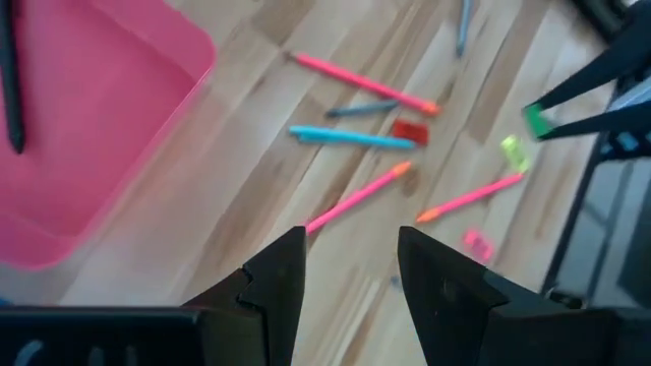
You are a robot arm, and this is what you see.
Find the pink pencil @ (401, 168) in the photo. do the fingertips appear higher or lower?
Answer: lower
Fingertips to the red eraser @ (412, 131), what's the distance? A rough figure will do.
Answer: ~29 cm
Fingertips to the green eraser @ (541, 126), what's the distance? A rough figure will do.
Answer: ~18 cm
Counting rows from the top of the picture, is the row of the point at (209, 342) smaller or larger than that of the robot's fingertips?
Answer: larger
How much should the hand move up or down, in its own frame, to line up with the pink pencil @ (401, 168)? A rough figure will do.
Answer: down by 5 cm
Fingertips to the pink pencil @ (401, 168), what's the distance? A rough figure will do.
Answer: ~26 cm
